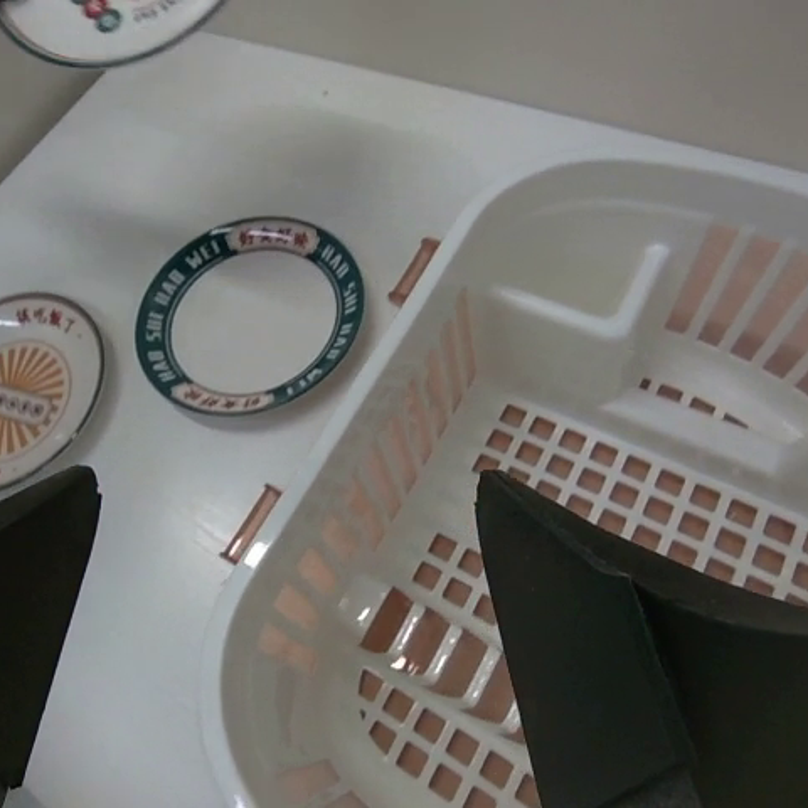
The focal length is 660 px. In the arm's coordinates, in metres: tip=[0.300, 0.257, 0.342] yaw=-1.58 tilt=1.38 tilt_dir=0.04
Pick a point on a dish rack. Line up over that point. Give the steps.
Dish rack: at (615, 335)
Spot straight below the gripper: (409, 655)
Gap right in the picture ≈ 0.137 m
Gap up in the picture ≈ 0.163 m
Picture right, in the arm's axes = (cos(yaw), sin(yaw)) = (cos(-1.58), sin(-1.58)) = (-0.009, -1.000)
Picture up, in the arm's axes = (-sin(yaw), cos(yaw)) = (1.000, -0.009)
Move = gap right × picture right + gap up × picture up = 0.137 × (-0.009, -1.000) + 0.163 × (1.000, -0.009) = (0.162, -0.138) m
Target = tip + move = (0.300, 0.257) + (0.162, -0.138) = (0.462, 0.119) m
Distance to move = √(0.162² + (-0.138)²) = 0.213 m
Lined up before the move (within 0.02 m)? 0.213 ≥ 0.02, so no
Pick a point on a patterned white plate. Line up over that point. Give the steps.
Patterned white plate: at (64, 32)
Spot straight below the gripper: (409, 655)
Gap right in the picture ≈ -0.172 m
Gap up in the picture ≈ 0.345 m
Picture right, in the arm's axes = (cos(yaw), sin(yaw)) = (cos(-1.58), sin(-1.58)) = (-0.009, -1.000)
Picture up, in the arm's axes = (-sin(yaw), cos(yaw)) = (1.000, -0.009)
Move = gap right × picture right + gap up × picture up = -0.172 × (-0.009, -1.000) + 0.345 × (1.000, -0.009) = (0.347, 0.169) m
Target = tip + move = (0.300, 0.257) + (0.347, 0.169) = (0.647, 0.426) m
Distance to move = √(0.347² + 0.169²) = 0.386 m
Lined up before the move (within 0.02 m)? 0.386 ≥ 0.02, so no
